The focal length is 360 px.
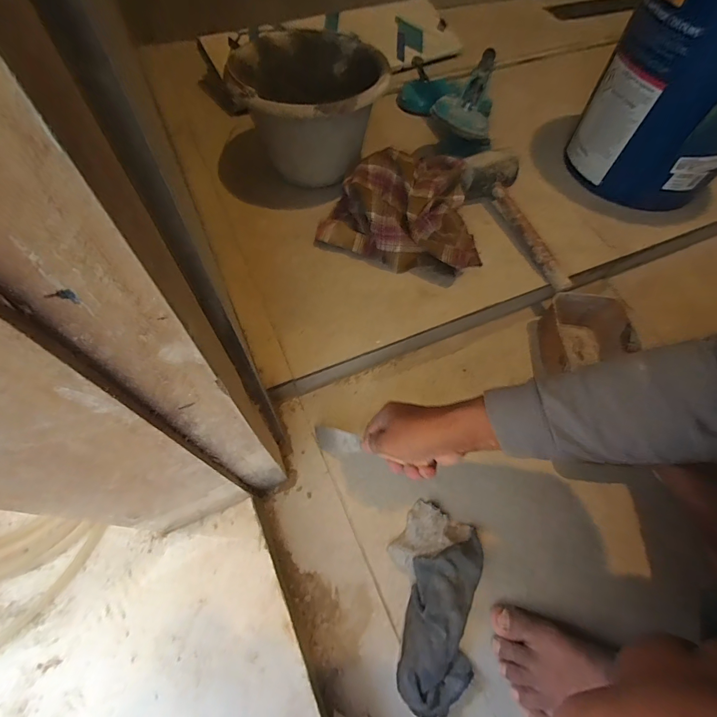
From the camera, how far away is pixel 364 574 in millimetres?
434

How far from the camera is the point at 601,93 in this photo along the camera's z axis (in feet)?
2.069

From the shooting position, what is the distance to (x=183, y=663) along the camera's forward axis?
344mm

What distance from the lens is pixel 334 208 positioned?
0.639m

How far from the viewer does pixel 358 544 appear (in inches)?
17.55

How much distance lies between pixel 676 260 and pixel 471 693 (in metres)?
0.830

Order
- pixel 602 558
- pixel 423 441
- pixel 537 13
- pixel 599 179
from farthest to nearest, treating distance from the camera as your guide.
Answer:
pixel 537 13 > pixel 599 179 > pixel 602 558 > pixel 423 441

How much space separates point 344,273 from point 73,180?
49.9 centimetres

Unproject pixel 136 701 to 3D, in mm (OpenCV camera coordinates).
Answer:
(-199, 307, 326)

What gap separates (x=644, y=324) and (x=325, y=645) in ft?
2.339

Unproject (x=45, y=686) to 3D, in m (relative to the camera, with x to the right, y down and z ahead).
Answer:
(-0.287, 0.301, 0.334)

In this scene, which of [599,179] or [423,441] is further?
[599,179]

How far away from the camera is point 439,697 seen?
0.380 m

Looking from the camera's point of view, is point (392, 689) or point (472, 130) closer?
point (392, 689)

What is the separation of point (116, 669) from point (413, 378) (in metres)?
0.461

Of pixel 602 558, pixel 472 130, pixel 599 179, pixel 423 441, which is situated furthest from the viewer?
pixel 599 179

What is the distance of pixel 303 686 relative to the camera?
1.126ft

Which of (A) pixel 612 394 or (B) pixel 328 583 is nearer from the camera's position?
(A) pixel 612 394

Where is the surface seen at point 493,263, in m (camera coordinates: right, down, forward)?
(0.225, -0.159, 0.607)

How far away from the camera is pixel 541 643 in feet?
1.275

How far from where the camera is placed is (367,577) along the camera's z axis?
1.419 ft

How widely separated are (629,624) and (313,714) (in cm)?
37.3

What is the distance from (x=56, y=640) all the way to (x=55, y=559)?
0.239 ft
